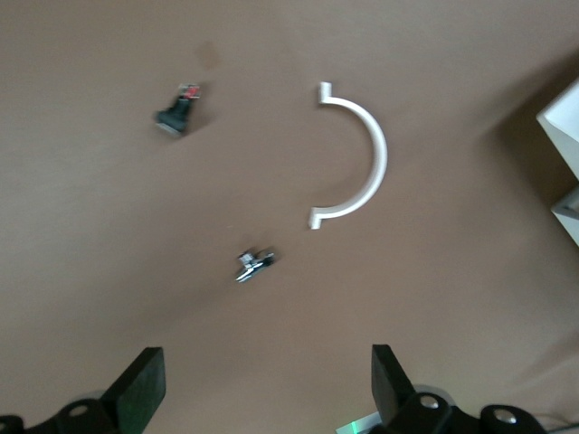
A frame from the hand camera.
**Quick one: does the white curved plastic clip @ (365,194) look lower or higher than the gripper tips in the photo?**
higher

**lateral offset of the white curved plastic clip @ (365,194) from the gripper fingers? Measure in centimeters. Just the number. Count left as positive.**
-11.1

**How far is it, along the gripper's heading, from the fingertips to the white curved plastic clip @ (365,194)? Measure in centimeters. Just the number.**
33.4

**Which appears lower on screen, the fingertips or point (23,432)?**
point (23,432)

